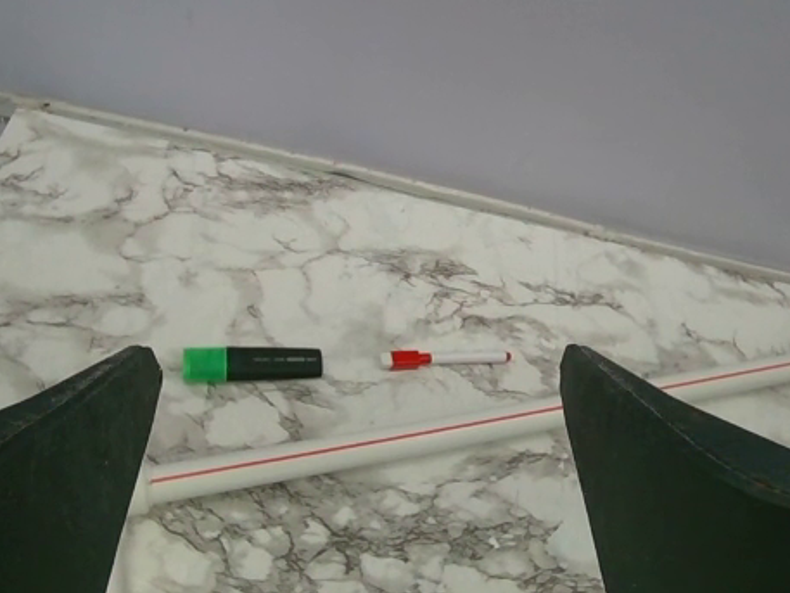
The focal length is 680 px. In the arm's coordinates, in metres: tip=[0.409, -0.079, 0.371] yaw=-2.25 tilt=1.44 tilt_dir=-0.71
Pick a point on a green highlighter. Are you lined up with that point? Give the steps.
Green highlighter: pixel (253, 363)
Spot straight below the gripper: (261, 588)
Error right in the picture ≈ -0.022 m
Error up in the picture ≈ 0.153 m
Picture right, in the arm's axes = (cos(yaw), sin(yaw)) = (cos(-2.25), sin(-2.25)) = (-0.628, -0.778)
Picture up, in the arm's axes = (-sin(yaw), cos(yaw)) = (0.778, -0.628)
Move = error right · picture right + error up · picture up = -0.022 · (-0.628, -0.778) + 0.153 · (0.778, -0.628) = (0.133, -0.079) m
Goal = tip + move = (0.409, -0.079) + (0.133, -0.079) = (0.542, -0.158) m
Distance to move = √(0.133² + (-0.079)²) = 0.155 m
Lined up (within 0.02 m)? 0.155 ≥ 0.02, so no
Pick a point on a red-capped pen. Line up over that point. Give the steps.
Red-capped pen: pixel (446, 358)
Spot straight below the gripper: (261, 588)
Error right in the picture ≈ 0.133 m
Error up in the picture ≈ 0.177 m
Picture right, in the arm's axes = (cos(yaw), sin(yaw)) = (cos(-2.25), sin(-2.25)) = (-0.628, -0.778)
Picture up, in the arm's axes = (-sin(yaw), cos(yaw)) = (0.778, -0.628)
Move = error right · picture right + error up · picture up = 0.133 · (-0.628, -0.778) + 0.177 · (0.778, -0.628) = (0.054, -0.215) m
Goal = tip + move = (0.409, -0.079) + (0.054, -0.215) = (0.463, -0.294) m
Distance to move = √(0.054² + (-0.215)²) = 0.222 m
Lined up before moving (within 0.02 m)? 0.222 ≥ 0.02, so no
